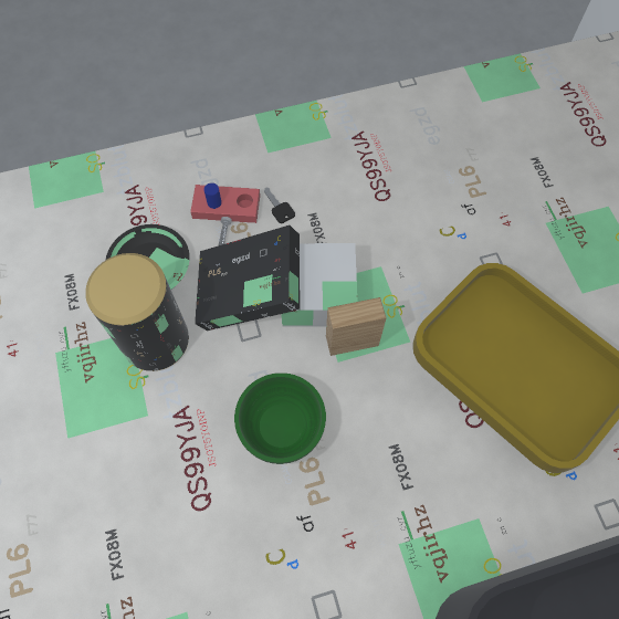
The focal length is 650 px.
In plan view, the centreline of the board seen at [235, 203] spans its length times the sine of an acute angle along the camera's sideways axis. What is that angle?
86°
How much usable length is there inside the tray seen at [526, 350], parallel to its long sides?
17.8 cm
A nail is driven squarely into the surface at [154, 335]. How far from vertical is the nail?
90°
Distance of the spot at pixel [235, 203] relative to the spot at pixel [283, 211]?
5.2 cm
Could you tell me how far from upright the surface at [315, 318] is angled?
0°
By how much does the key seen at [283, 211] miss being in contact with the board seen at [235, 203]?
0.5 cm
